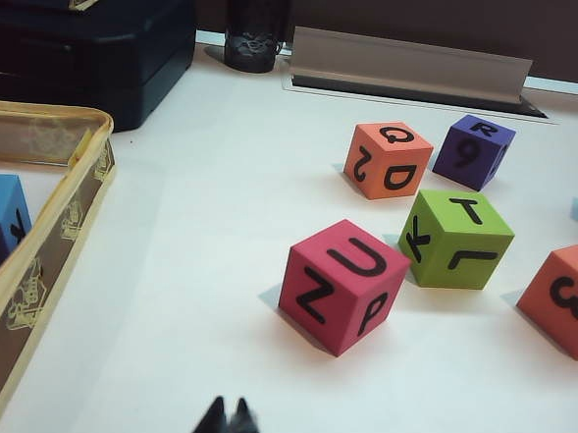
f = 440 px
**Viewing this image upside down (turned, not mirrored), which side of the magenta block at 343,279 is the purple block at 476,142 on, right or left?
A: left
B: right**
A

**Scanning the photo from the right edge inward, does the purple block at 476,142 show up later than the magenta block at 343,279?
A: yes
B: no**
B

**At a constant speed, which of the purple block at 476,142 or the magenta block at 343,279 would the camera reach later if heading straight for it?
A: the magenta block
B: the purple block**
B

